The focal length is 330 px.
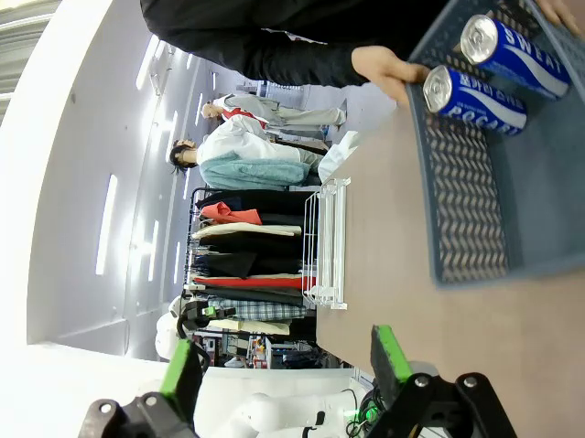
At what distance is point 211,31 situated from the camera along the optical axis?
595 millimetres

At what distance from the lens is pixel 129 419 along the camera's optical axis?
80 millimetres

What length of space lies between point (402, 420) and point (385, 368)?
3.3 cm

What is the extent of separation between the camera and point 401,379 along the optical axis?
0.096 metres

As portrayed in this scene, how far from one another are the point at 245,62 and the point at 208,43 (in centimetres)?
9.1

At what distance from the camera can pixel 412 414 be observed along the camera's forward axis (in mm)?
78

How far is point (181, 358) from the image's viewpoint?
0.112 metres

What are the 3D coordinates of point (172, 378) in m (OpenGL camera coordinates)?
(-0.041, -0.054, -0.100)

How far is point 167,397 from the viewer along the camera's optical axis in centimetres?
9.1

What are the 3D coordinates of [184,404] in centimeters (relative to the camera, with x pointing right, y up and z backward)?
(-3.7, -6.4, -9.9)

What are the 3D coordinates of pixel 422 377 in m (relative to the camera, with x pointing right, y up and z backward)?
(0.042, -0.050, -0.093)

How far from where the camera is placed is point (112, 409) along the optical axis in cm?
7.7

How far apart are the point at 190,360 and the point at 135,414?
0.121 feet

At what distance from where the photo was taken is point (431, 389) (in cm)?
8.6

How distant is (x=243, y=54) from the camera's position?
2.004ft
